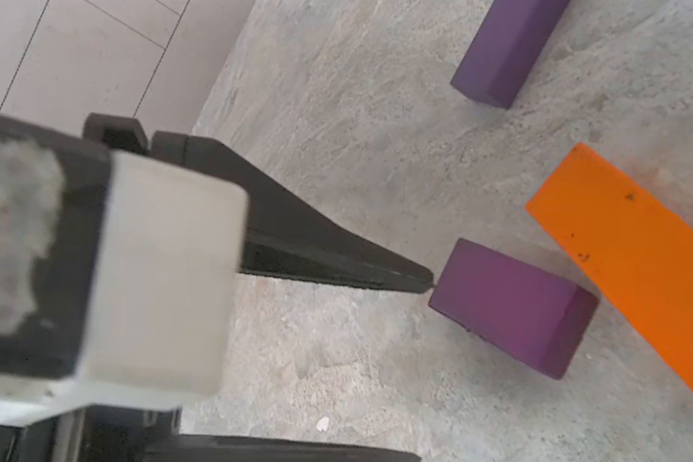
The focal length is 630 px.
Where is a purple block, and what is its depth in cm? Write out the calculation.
Position in the image: (512, 303)
Endpoints: (442, 270), (581, 340)
Size in the image = sqrt((581 - 442)**2 + (340 - 270)**2) = 156 px
Physical size ~ 5.9 cm
Depth = focal length * physical size / size in the image = 630 * 5.9 / 156 = 23.8 cm
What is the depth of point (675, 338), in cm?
17.2
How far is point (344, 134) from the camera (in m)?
0.394
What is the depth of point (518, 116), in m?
0.275
